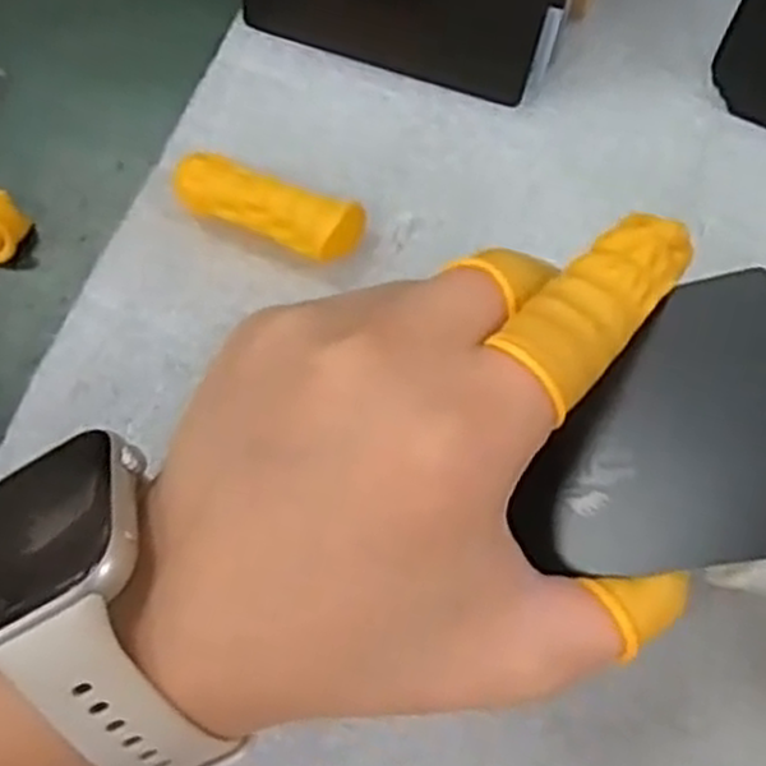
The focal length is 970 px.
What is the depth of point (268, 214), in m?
0.25
